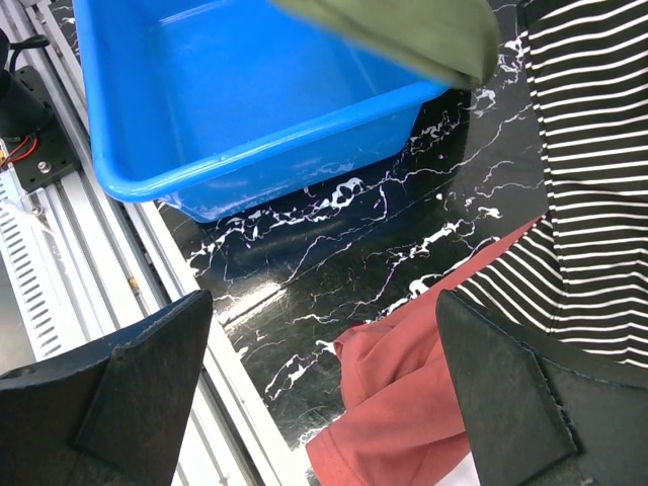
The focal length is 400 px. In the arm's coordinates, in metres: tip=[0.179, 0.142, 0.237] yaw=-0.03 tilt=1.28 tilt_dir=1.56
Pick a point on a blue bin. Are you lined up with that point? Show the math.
Blue bin: at (228, 105)
Spot straight below the gripper: (347, 362)
Error right in the picture ≈ -0.138 m
Error up in the picture ≈ 0.309 m
Picture right, in the arm's axes = (cos(yaw), sin(yaw)) = (cos(-0.03), sin(-0.03)) = (1.000, -0.030)
Picture up, in the arm's axes = (-sin(yaw), cos(yaw)) = (0.030, 1.000)
Move = error right × picture right + error up × picture up = -0.138 × (1.000, -0.030) + 0.309 × (0.030, 1.000) = (-0.129, 0.313) m
Goal = tip + move = (0.179, 0.142) + (-0.129, 0.313) = (0.050, 0.455) m
Length of the move = √((-0.129)² + 0.313²) = 0.339 m
Lined up (within 0.02 m)? 0.339 ≥ 0.02, so no
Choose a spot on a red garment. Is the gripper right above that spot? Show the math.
Red garment: at (399, 435)
Spot straight below the gripper: (347, 362)
Error right in the picture ≈ 0.036 m
Error up in the picture ≈ -0.054 m
Picture right, in the arm's axes = (cos(yaw), sin(yaw)) = (cos(-0.03), sin(-0.03)) = (1.000, -0.030)
Picture up, in the arm's axes = (-sin(yaw), cos(yaw)) = (0.030, 1.000)
Move = error right × picture right + error up × picture up = 0.036 × (1.000, -0.030) + (-0.054) × (0.030, 1.000) = (0.034, -0.055) m
Goal = tip + move = (0.179, 0.142) + (0.034, -0.055) = (0.213, 0.087) m
Length of the move = √(0.034² + (-0.055)²) = 0.065 m
Lined up (within 0.02 m)? 0.065 ≥ 0.02, so no
